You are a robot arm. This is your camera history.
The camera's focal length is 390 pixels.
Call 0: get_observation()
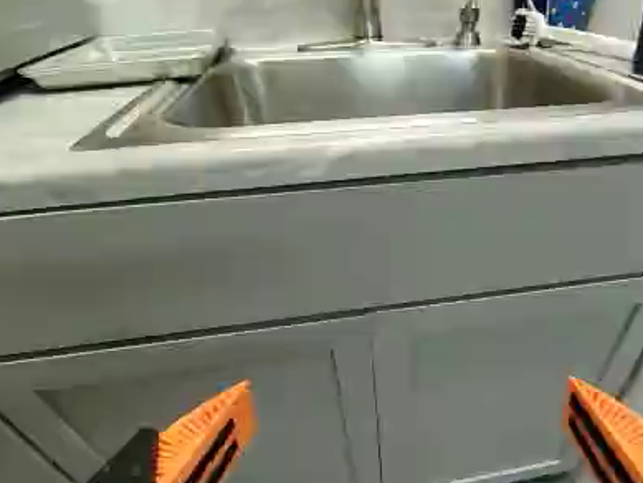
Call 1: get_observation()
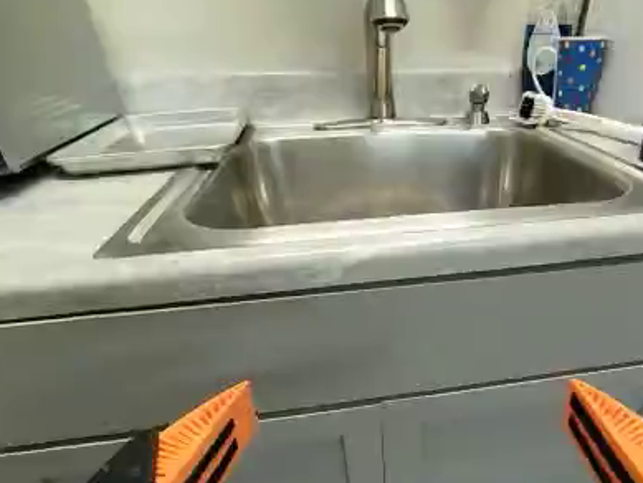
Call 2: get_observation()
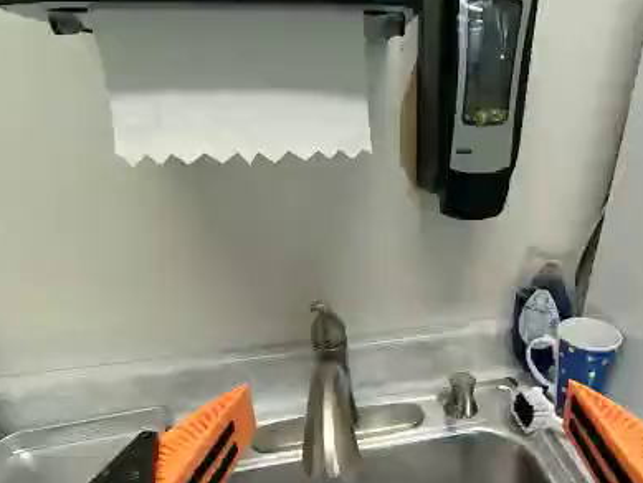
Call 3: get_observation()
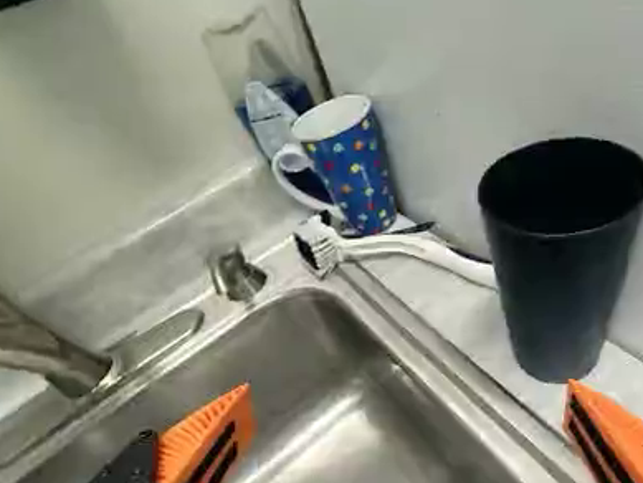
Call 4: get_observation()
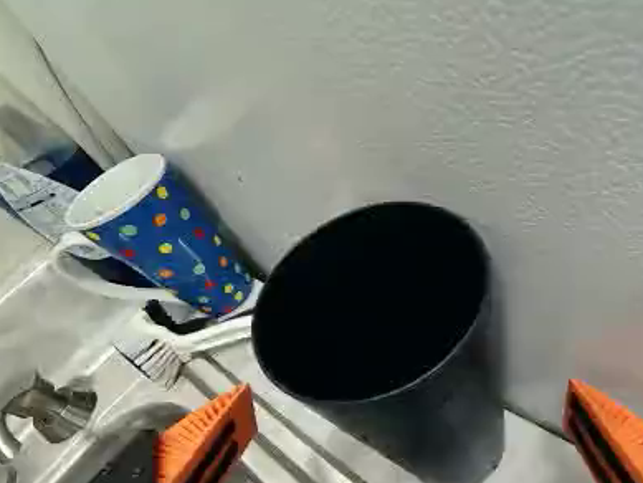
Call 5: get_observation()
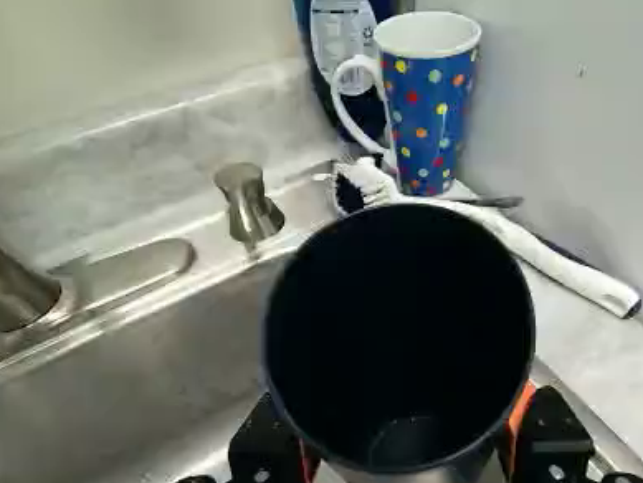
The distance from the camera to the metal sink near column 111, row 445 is 41.0 cm.
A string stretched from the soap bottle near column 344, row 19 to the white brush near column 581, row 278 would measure 30.1 cm.
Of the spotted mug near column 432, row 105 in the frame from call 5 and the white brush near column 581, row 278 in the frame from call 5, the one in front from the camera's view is the white brush.
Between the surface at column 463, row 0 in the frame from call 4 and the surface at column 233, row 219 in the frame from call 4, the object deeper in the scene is the surface at column 233, row 219 in the frame from call 4.
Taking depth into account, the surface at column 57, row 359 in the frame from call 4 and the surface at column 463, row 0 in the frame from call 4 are 53.2 cm apart.
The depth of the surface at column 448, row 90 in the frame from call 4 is 11.3 cm.
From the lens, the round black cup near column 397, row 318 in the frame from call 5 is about 16.0 cm away.
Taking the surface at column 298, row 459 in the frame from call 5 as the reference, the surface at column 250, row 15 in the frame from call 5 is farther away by 30.3 cm.
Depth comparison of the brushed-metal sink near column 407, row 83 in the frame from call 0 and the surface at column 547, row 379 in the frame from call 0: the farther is the brushed-metal sink near column 407, row 83 in the frame from call 0.
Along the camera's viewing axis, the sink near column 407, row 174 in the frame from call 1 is 79.6 cm out.
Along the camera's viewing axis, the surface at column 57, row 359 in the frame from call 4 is 47.9 cm out.
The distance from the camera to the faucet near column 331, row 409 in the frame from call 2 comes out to 35.4 cm.
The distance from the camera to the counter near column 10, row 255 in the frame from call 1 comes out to 42.0 cm.
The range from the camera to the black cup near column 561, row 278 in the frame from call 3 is 19.3 cm.
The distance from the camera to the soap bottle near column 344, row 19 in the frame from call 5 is 37.6 cm.
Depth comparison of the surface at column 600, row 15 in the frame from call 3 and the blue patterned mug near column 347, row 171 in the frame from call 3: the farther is the blue patterned mug near column 347, row 171 in the frame from call 3.
